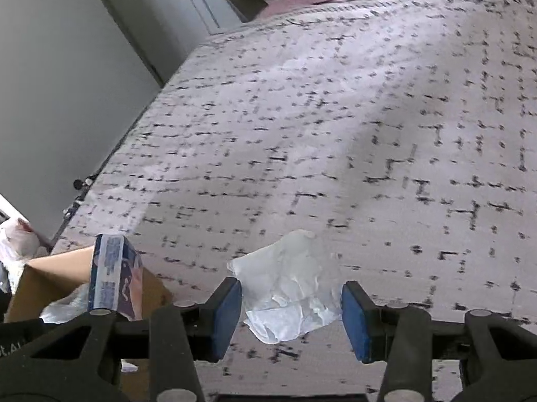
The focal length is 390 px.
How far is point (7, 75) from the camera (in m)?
1.093
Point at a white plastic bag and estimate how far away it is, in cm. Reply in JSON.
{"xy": [290, 279], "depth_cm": 13.9}
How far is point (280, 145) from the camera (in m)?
0.423
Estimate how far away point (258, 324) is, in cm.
13.7
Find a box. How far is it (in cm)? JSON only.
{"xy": [51, 277], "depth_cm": 35.8}
